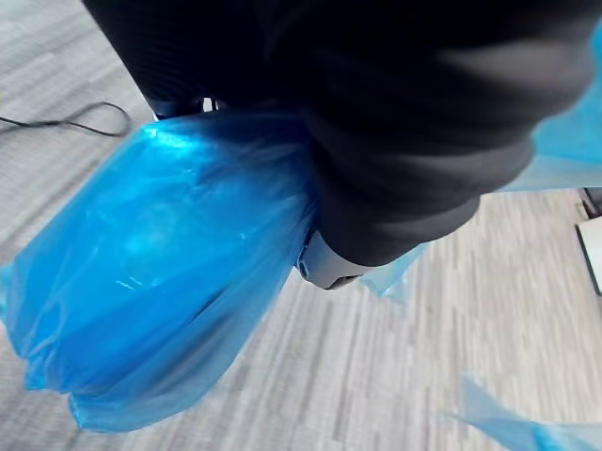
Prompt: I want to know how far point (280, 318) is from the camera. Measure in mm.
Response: 726 mm.

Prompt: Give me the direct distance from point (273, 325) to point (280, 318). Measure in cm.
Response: 3 cm.

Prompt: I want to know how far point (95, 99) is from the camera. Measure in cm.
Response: 67 cm.

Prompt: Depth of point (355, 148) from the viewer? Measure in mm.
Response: 62 mm.

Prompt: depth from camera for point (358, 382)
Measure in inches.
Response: 32 in.

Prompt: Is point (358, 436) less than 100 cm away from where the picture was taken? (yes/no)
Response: Yes.

